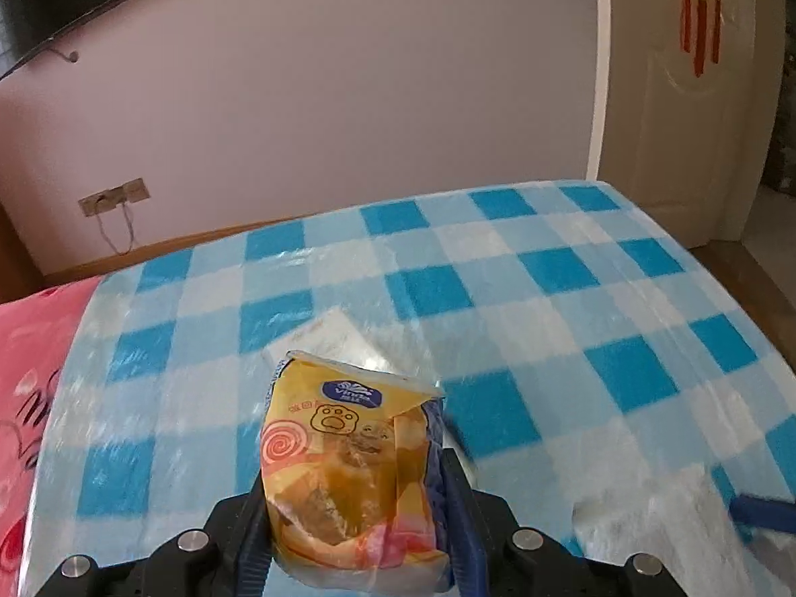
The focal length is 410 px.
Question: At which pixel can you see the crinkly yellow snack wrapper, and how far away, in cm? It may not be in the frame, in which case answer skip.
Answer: x=351, y=491, 9.3cm

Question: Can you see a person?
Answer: No.

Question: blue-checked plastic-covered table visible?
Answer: Yes.

